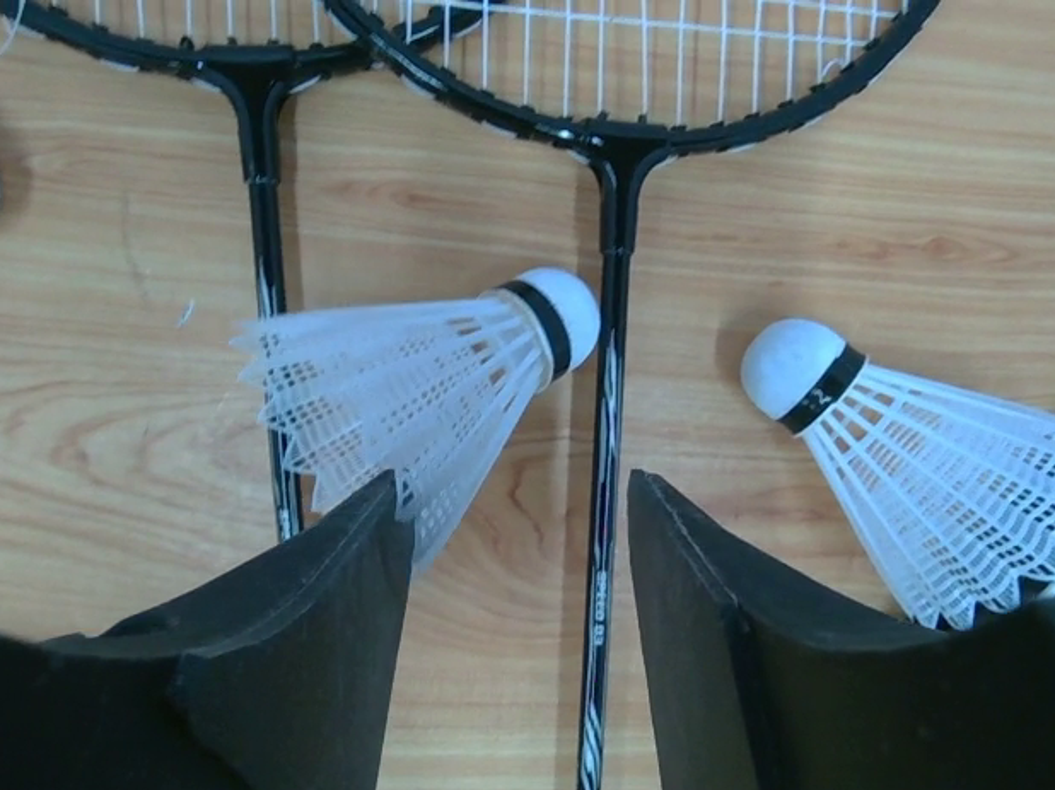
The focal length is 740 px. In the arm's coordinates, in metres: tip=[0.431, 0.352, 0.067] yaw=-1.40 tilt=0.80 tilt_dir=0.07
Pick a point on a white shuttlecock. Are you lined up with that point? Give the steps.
White shuttlecock: at (420, 377)
Spot straight below the gripper: (489, 481)
Offset right in the image ≈ -0.015 m
Offset up in the image ≈ 0.023 m
Image right, in the arm's axes = (cos(yaw), sin(yaw)) = (cos(-1.40), sin(-1.40)) = (0.170, -0.985)
Image up, in the arm's axes = (-sin(yaw), cos(yaw)) = (0.985, 0.170)
Move = offset right · image right + offset up · image up = -0.015 · (0.170, -0.985) + 0.023 · (0.985, 0.170) = (0.020, 0.019) m
Target = tip + move = (0.431, 0.352) + (0.020, 0.019) = (0.451, 0.371) m
Length of the move = √(0.020² + 0.019²) = 0.028 m
Lined up (within 0.02 m)? 0.028 ≥ 0.02, so no
